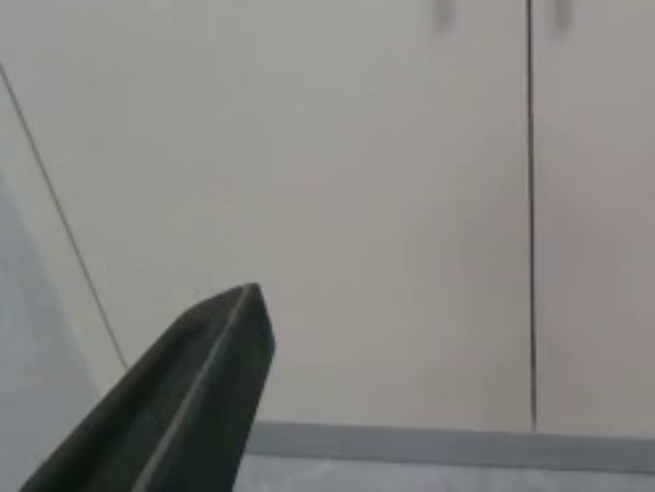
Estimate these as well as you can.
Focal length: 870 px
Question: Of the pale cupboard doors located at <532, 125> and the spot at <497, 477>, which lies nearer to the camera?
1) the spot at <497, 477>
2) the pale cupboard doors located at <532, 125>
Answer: 2) the pale cupboard doors located at <532, 125>

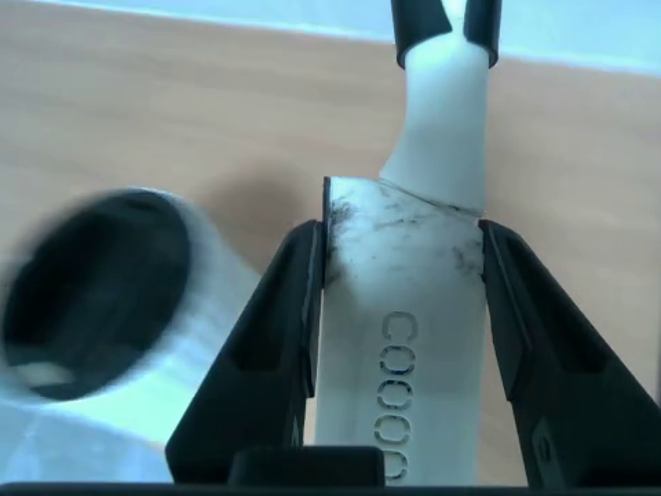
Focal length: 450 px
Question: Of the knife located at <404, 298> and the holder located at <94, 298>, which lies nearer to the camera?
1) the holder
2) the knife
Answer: 2) the knife

